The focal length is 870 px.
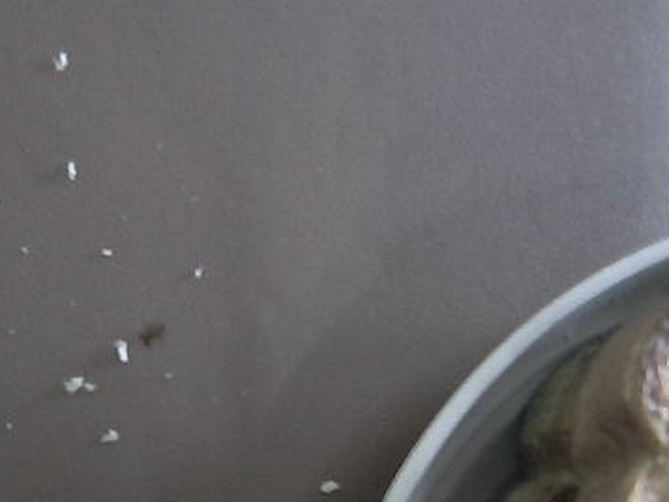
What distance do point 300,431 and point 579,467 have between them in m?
0.05

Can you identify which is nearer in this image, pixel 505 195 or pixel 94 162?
pixel 94 162

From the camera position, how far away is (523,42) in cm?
18.2

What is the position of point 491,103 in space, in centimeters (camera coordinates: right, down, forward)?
(3.1, -2.9, 17.9)

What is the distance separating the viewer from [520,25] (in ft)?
0.60

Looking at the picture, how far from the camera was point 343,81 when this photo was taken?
0.17 meters

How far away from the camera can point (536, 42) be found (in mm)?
182

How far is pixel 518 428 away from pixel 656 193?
0.192ft

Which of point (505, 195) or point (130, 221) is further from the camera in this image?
point (505, 195)

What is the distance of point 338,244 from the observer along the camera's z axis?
16.8 cm

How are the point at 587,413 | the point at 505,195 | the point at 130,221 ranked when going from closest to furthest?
the point at 587,413
the point at 130,221
the point at 505,195

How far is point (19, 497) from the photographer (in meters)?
0.15

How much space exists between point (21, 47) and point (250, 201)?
0.160ft

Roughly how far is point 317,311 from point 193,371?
0.03 metres

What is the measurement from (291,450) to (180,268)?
4.0 cm

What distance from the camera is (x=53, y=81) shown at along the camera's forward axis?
0.509ft

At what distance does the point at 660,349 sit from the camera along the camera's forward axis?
5.07 inches

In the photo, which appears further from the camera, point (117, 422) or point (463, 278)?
point (463, 278)

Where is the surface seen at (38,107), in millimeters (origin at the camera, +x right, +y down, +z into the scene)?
(-53, -26, 154)

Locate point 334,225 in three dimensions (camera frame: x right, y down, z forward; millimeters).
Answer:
(0, -5, 168)

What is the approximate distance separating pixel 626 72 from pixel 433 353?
2.79 inches

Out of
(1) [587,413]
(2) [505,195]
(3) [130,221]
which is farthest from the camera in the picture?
(2) [505,195]

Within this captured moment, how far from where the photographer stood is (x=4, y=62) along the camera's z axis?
15.3cm
